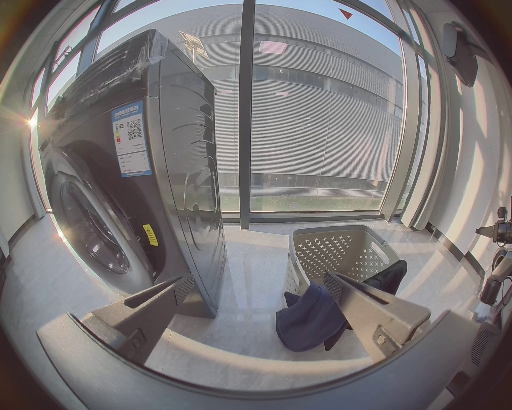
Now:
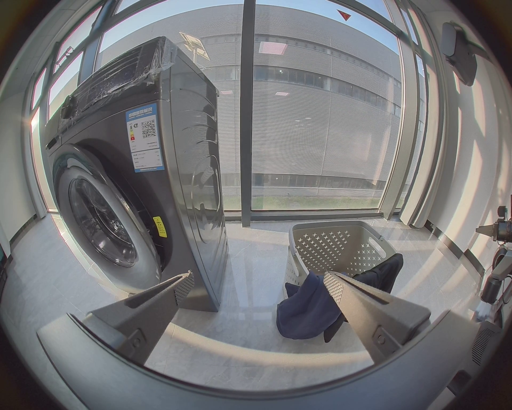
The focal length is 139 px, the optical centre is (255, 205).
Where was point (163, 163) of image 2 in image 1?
[150, 167]
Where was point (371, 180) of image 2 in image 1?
[371, 181]
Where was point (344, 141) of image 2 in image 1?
[345, 141]
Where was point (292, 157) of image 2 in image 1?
[292, 157]
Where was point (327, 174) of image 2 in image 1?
[328, 175]
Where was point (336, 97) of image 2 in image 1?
[337, 97]
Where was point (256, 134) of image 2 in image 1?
[256, 134]
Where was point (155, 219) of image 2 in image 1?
[145, 226]
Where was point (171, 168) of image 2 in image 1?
[159, 171]
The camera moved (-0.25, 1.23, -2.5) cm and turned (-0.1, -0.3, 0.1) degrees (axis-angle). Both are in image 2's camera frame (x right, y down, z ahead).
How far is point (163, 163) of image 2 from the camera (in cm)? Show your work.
In image 1: (150, 167)
Lens distortion: too large to triangulate
Depth by eye ≈ 19.9 cm
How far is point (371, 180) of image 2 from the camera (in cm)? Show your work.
In image 1: (371, 181)
Lens distortion: too large to triangulate
Depth by eye ≈ 109.6 cm
